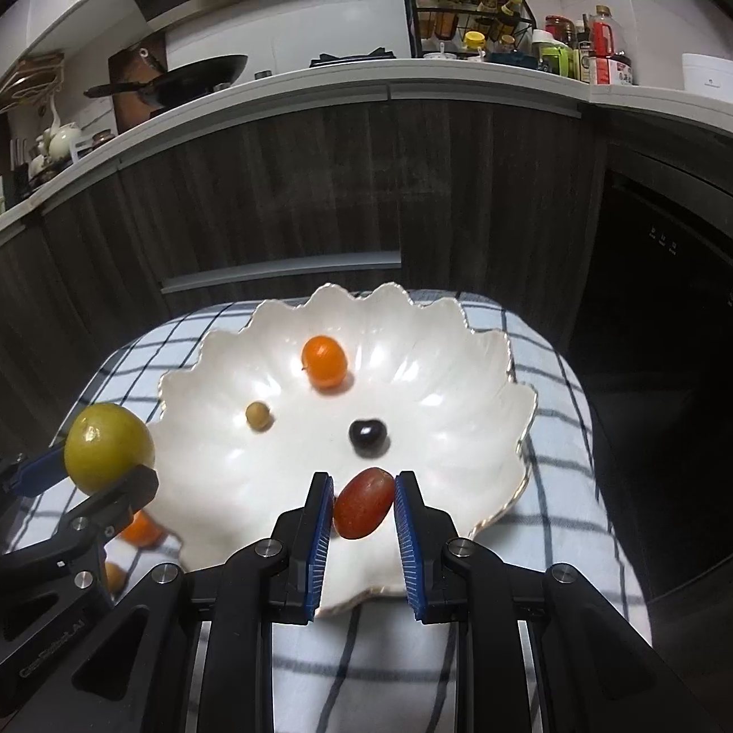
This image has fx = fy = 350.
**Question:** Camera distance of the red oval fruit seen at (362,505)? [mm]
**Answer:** about 107 mm

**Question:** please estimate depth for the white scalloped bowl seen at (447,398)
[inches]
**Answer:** about 11.1 in

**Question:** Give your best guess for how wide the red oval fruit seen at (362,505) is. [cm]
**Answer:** about 1.7 cm

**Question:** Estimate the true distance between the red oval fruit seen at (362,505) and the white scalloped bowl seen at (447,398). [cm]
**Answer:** about 19.0 cm

